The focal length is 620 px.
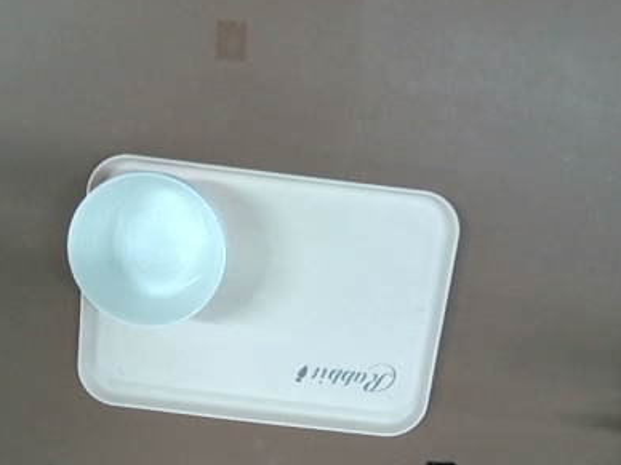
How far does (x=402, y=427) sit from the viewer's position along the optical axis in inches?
21.81

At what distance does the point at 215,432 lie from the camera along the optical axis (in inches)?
21.71

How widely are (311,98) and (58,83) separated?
0.20 meters

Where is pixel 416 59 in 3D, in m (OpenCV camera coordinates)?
(0.084, -0.136, 0.495)

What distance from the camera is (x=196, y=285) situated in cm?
49.8

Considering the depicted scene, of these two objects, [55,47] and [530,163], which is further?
[530,163]

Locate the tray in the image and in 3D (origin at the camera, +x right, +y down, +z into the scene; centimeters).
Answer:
(311, 315), at (0.0, 7.1, 53.2)

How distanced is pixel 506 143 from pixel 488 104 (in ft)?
0.11

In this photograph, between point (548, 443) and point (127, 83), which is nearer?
point (127, 83)

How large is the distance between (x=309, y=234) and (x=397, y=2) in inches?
7.69

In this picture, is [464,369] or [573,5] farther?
[464,369]

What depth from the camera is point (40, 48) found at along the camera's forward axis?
18.99 inches

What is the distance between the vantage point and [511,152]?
0.51m

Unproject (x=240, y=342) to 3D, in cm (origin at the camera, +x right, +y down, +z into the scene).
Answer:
(-6.1, 9.6, 53.5)

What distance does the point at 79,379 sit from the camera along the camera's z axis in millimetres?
538

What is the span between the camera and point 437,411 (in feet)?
1.82

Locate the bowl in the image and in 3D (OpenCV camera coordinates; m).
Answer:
[148, 250], at (-0.133, 0.014, 0.501)

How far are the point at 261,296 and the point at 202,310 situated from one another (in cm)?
5.3

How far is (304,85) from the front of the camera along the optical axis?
495 mm
